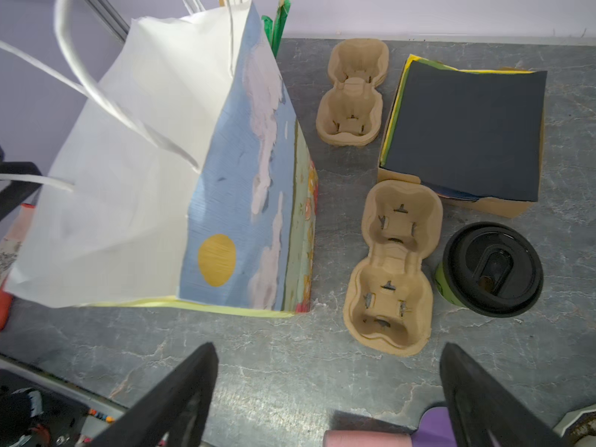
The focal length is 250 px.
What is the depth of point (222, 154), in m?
0.153
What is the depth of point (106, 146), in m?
0.193
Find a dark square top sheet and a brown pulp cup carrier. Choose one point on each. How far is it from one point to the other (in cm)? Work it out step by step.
Dark square top sheet: pixel (466, 132), depth ≈ 37.2 cm
Brown pulp cup carrier: pixel (389, 294), depth ≈ 36.0 cm
Difference in the image plane ≈ 24.9 cm
Depth difference = 37.2 - 36.0 = 1.2 cm
Distance = √(difference in the image plane² + depth difference²) = √(24.9² + 1.2²) = 24.9 cm
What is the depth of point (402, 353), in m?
0.296
